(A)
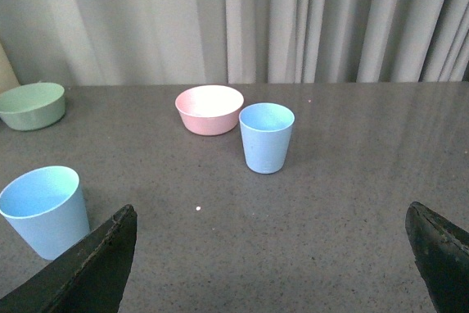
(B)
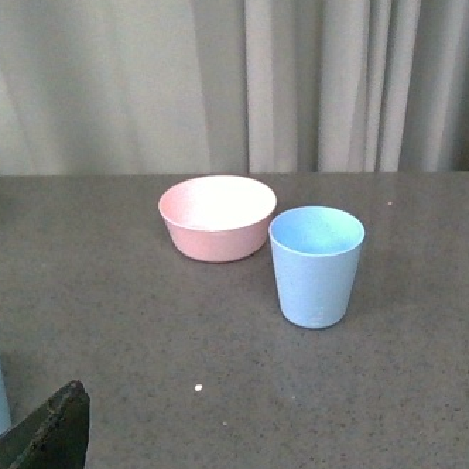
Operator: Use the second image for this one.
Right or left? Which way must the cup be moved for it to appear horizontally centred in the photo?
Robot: left
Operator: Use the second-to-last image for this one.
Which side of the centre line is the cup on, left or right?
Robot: left
